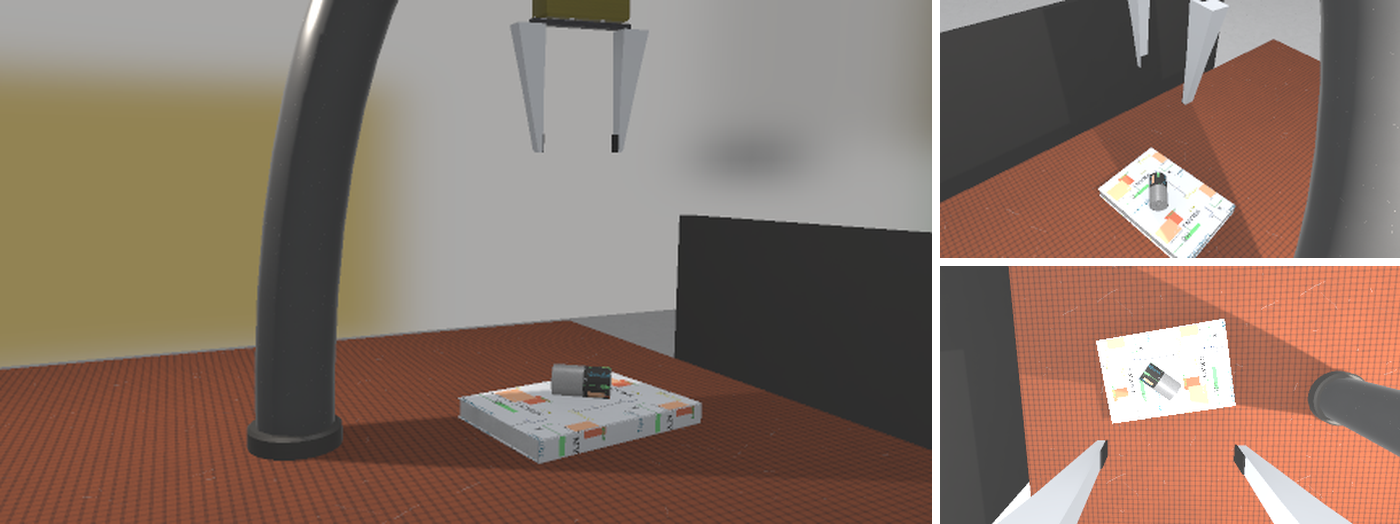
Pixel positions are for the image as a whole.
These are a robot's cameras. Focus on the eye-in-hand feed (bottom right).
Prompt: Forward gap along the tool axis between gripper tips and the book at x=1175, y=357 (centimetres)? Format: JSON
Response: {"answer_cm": 25.7}

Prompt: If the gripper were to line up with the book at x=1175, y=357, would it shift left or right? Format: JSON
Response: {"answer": "right"}

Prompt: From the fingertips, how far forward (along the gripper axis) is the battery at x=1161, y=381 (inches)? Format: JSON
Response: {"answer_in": 8.9}

